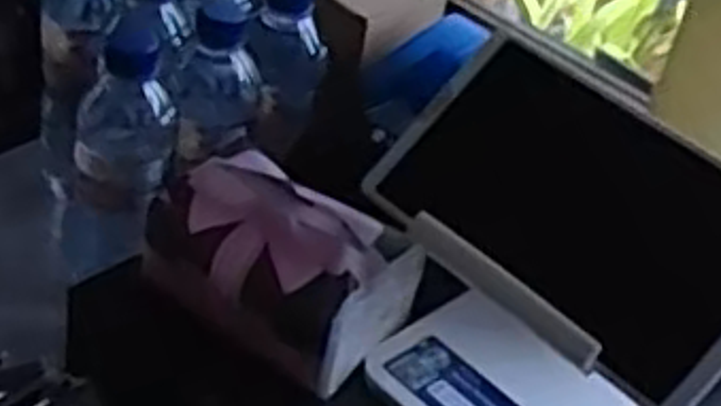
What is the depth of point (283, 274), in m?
0.675
